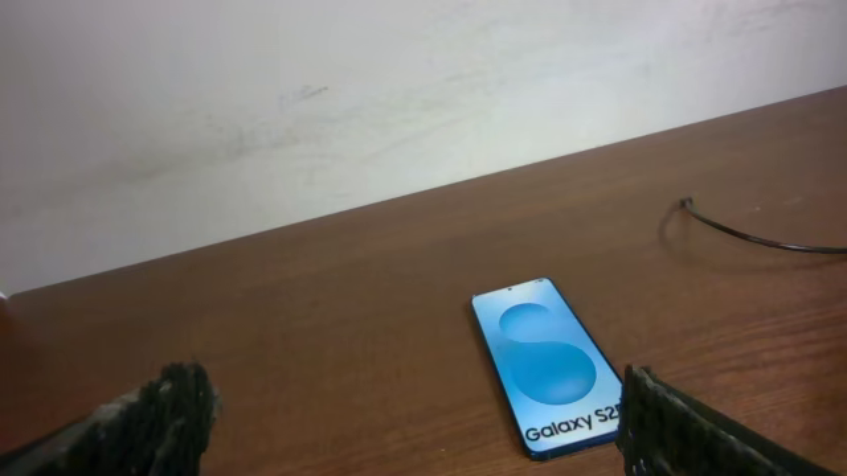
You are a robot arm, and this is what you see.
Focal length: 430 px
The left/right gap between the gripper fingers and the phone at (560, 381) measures 9 centimetres right.
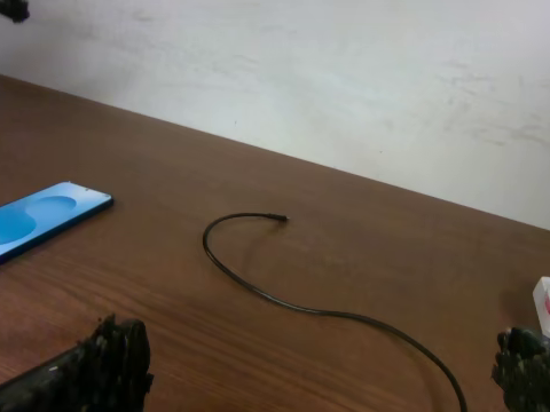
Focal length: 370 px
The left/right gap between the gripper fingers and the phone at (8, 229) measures 31 centimetres left.
